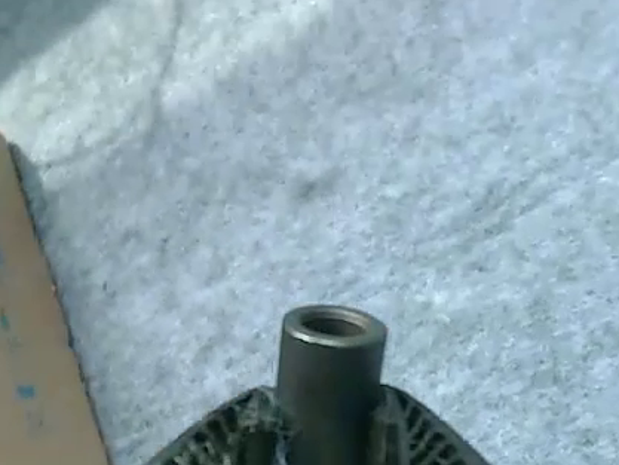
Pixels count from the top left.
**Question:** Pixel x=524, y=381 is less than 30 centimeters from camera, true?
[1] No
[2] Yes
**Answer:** 2

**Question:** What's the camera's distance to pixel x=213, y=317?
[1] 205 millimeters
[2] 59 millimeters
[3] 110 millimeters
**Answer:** 1

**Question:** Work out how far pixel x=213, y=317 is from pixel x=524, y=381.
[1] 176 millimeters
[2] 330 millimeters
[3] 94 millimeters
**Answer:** 3

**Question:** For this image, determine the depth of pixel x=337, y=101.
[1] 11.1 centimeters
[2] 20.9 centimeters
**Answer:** 2

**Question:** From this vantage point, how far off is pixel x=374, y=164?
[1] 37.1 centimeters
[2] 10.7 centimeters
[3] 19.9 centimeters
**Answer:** 3

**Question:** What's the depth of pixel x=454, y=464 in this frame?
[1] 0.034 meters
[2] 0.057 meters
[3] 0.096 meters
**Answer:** 3

